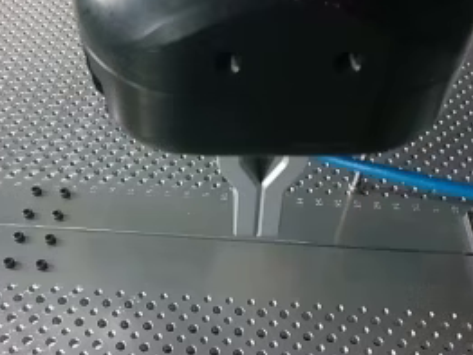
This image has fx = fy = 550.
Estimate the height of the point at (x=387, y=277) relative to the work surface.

Its height is 0.000m.

